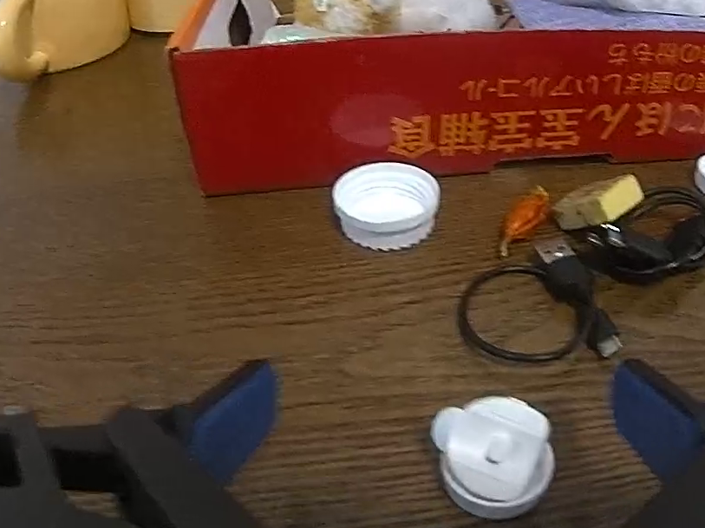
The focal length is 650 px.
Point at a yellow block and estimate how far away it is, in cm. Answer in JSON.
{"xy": [598, 199], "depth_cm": 23.4}
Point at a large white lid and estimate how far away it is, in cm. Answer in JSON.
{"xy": [386, 204], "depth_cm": 24.9}
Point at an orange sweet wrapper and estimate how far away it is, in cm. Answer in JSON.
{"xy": [525, 217], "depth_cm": 25.3}
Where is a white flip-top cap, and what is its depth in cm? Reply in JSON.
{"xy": [494, 455], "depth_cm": 15.8}
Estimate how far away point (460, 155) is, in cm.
28.5
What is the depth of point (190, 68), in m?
0.237
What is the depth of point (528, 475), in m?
0.158
